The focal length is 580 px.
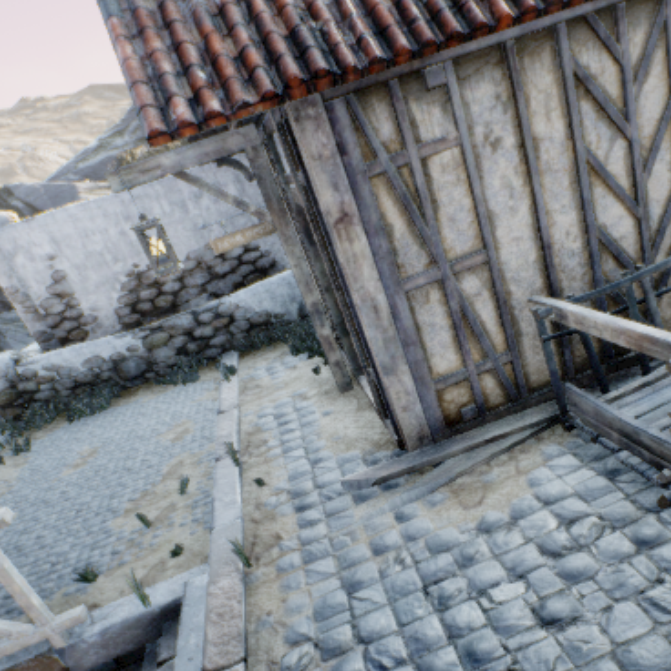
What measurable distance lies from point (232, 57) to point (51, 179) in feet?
73.0

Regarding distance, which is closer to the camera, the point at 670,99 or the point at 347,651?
the point at 347,651

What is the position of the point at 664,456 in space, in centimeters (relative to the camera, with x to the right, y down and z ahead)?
(212, 78, 344)

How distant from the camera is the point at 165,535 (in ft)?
17.7

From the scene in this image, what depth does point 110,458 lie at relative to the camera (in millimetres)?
7838

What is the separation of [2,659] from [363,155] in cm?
464

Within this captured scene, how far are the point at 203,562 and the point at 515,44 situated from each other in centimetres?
460

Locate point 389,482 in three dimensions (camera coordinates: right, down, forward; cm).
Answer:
(47, 128, 486)

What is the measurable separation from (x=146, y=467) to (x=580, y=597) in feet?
18.0

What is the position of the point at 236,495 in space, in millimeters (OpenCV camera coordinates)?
(-921, 1540, 5513)

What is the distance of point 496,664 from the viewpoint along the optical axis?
2.77m

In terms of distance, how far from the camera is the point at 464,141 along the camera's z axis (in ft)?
14.8

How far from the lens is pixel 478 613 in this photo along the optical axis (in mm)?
3141

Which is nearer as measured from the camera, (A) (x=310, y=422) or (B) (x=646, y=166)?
(B) (x=646, y=166)

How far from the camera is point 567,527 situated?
3532mm

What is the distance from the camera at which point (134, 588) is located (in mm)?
4407

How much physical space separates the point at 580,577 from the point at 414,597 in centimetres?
104

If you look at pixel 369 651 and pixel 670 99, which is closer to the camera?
pixel 369 651

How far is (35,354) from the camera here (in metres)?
12.1

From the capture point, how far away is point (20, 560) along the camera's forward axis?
5965mm

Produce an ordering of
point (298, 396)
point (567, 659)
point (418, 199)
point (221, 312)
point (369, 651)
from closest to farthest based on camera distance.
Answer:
point (567, 659) < point (369, 651) < point (418, 199) < point (298, 396) < point (221, 312)

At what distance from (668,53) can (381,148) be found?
2.36 m

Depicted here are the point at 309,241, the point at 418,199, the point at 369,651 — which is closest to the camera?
the point at 369,651
